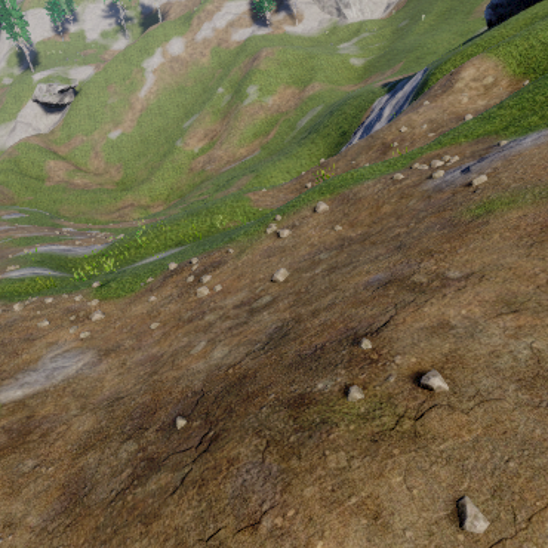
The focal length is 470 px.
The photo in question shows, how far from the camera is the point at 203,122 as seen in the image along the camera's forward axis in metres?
63.9

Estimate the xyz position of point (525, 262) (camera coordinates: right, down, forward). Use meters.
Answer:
(2.96, -0.08, 5.99)

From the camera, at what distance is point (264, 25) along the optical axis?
252 feet

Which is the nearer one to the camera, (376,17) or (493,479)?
(493,479)

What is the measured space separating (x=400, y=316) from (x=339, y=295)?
149cm

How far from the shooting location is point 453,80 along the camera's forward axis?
21.2 metres

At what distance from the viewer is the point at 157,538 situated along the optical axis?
4.24 metres

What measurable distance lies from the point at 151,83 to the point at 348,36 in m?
28.9

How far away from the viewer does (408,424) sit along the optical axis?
4.03m

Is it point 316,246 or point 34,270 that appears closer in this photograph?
point 316,246

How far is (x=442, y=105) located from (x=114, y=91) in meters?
63.5

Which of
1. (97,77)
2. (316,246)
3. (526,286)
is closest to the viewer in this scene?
(526,286)

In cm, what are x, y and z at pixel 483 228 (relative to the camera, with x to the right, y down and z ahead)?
(299, -59, 727)

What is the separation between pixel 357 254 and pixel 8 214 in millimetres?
37769

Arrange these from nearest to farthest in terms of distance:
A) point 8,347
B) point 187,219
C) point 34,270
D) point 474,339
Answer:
point 474,339
point 8,347
point 34,270
point 187,219

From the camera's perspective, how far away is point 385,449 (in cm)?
385

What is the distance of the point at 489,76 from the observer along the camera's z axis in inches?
809

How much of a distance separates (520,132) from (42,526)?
11483 millimetres

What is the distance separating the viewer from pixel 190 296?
10.1m

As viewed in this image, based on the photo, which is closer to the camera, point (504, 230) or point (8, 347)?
point (504, 230)

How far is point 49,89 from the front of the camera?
232ft

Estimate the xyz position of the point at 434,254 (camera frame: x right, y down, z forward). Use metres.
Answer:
(2.26, -0.23, 7.09)

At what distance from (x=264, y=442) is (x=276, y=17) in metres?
83.9
